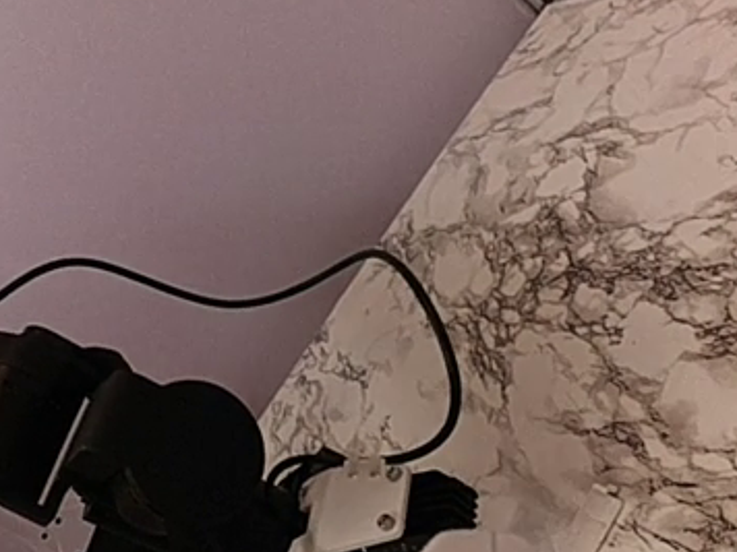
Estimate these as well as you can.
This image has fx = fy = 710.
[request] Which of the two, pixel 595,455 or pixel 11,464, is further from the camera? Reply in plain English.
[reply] Of pixel 595,455 and pixel 11,464, the one sitting further away is pixel 595,455.
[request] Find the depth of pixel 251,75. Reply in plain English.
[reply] In this image, the depth of pixel 251,75 is roughly 78.6 cm.
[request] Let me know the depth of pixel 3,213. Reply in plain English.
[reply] In camera coordinates, pixel 3,213 has a depth of 72.7 cm.
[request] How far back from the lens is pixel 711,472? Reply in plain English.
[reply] From the viewpoint of this photo, pixel 711,472 is 28.9 cm away.
